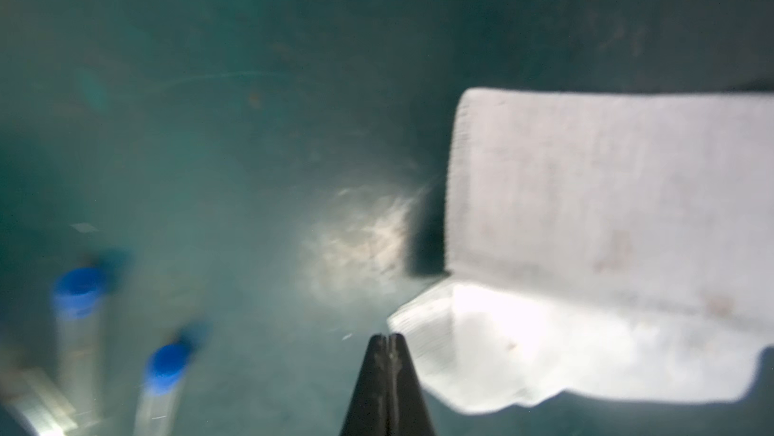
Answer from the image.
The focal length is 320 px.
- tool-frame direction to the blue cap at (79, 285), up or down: down
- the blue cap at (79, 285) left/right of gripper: left
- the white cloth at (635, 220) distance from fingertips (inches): 2.8
